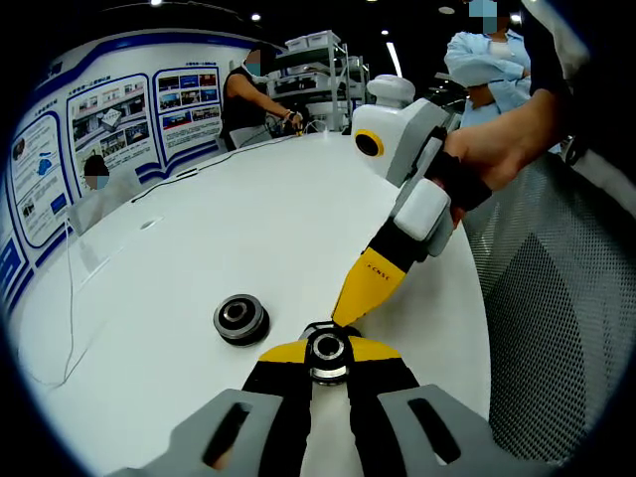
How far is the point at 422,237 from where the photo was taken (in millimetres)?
104

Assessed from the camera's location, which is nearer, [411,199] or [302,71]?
[411,199]

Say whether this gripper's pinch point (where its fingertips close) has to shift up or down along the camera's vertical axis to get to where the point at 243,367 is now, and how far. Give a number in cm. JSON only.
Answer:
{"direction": "down", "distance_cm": 3.0}

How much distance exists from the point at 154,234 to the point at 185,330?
0.281 m

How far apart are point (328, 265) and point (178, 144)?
2464 mm

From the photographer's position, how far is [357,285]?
119mm

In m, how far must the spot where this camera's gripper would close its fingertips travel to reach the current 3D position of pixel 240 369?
0.071

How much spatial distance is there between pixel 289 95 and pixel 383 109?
2.585 meters

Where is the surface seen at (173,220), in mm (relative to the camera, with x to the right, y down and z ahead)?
(-313, -49, 350)

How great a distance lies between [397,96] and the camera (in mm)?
128

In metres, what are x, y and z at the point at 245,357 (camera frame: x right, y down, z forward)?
(-0.058, 0.084, 0.131)

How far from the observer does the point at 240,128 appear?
1282 millimetres

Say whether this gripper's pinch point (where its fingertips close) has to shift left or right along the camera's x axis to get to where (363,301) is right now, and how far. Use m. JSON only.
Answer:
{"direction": "right", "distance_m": 0.019}

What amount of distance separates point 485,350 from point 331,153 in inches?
28.66

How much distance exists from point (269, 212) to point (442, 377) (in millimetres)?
312

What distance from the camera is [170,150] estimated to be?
5.374 ft

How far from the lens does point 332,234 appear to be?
260 millimetres

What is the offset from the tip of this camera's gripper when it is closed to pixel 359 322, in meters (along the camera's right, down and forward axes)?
(0.023, 0.002, 0.038)

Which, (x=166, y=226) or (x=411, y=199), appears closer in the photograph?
(x=411, y=199)

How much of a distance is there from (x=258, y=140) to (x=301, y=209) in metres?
1.444

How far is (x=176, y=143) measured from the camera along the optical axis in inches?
65.97

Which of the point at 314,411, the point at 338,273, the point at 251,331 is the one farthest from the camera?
the point at 338,273

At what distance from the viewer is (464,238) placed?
0.757 feet

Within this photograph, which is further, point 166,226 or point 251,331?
point 166,226

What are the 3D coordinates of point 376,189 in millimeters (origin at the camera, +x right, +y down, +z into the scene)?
(96, -102, 377)

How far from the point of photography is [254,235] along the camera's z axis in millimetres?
272

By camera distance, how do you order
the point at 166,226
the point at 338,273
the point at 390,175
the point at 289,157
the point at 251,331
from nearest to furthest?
1. the point at 251,331
2. the point at 390,175
3. the point at 338,273
4. the point at 166,226
5. the point at 289,157
